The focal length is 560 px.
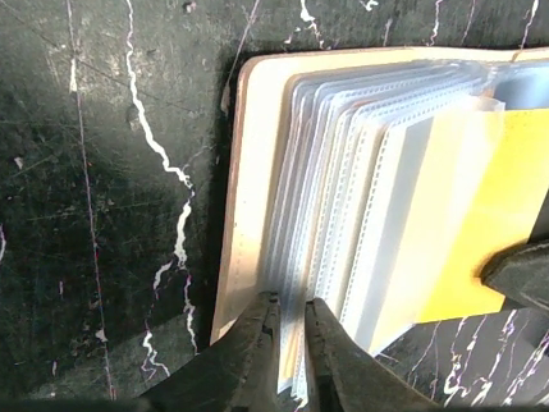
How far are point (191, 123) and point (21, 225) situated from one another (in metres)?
0.040

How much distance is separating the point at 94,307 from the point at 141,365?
0.090ft

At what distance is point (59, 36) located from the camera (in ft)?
0.314

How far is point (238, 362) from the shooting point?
93 mm

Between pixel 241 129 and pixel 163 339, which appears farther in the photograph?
pixel 163 339

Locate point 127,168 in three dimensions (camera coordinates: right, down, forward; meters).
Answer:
(-0.030, -0.008, 0.116)

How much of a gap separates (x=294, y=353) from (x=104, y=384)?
0.173 ft

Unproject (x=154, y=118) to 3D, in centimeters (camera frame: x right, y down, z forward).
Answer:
(-2.4, -1.7, 11.4)

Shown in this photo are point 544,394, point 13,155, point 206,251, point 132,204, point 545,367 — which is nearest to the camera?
point 13,155

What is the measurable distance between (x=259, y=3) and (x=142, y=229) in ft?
0.179

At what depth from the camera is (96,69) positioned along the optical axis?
102mm

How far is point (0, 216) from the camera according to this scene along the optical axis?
10.4 cm

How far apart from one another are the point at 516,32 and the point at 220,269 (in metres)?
0.125

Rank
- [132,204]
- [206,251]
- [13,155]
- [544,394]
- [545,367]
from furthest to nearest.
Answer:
[544,394], [545,367], [206,251], [132,204], [13,155]

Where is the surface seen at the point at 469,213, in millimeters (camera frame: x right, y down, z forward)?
(60, 2, 167)

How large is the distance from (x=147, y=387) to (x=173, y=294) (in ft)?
0.102

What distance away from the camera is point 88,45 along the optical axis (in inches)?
3.92

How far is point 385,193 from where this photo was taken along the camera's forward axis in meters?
0.137

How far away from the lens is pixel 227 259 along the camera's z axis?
139 millimetres

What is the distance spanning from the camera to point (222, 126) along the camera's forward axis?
126mm

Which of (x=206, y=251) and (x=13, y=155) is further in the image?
(x=206, y=251)

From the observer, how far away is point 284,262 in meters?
0.142

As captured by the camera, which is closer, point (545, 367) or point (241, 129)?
point (241, 129)
